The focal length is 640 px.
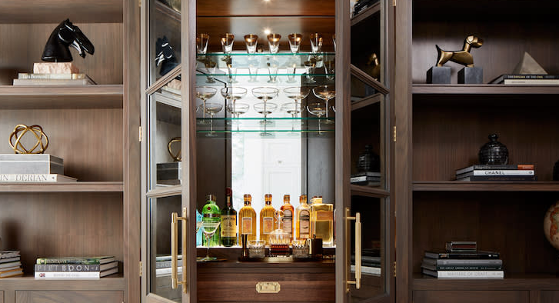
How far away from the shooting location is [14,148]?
3066mm

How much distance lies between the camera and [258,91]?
10.4 feet

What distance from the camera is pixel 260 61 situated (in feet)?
10.3

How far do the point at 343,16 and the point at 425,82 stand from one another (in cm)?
113

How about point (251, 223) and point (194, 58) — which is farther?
point (251, 223)

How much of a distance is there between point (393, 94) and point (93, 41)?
5.18 feet

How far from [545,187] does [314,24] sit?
139 centimetres

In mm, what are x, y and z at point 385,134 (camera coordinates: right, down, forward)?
(452, -71, 2718)

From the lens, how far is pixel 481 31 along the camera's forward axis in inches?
129

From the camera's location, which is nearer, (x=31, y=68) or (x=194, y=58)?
(x=194, y=58)

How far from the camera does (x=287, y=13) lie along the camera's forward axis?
3245 millimetres

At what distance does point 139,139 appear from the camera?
9.14 feet

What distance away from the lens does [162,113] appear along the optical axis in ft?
8.43

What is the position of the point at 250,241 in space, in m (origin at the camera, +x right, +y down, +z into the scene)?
(-0.15, 0.45, 3.19)

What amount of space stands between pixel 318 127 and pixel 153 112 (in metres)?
0.92

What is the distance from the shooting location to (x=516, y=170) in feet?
9.49

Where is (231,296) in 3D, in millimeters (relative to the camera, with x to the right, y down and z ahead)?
(-216, 645, 2856)

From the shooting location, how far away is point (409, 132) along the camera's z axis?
2.82m

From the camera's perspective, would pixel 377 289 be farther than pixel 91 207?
No

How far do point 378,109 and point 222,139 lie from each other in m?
0.94

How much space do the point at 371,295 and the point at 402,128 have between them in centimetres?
75
